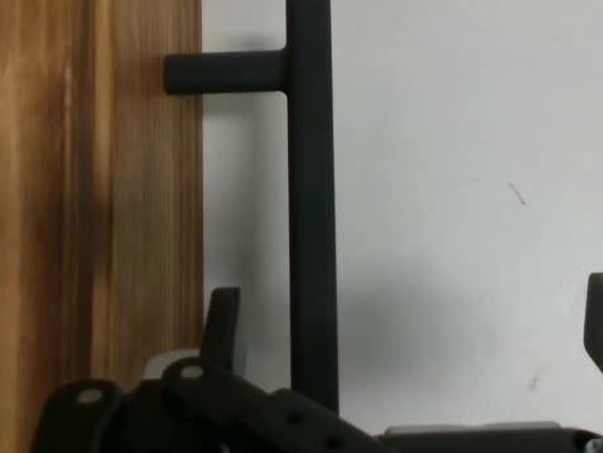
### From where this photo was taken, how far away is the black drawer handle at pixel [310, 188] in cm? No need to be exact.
24

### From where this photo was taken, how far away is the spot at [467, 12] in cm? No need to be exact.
31

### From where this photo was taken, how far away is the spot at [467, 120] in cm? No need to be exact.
30

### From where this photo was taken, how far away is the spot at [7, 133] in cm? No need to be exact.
18

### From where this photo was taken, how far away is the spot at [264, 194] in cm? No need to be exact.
31

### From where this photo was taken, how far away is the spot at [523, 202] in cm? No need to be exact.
30

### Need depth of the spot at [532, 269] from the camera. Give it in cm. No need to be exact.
29

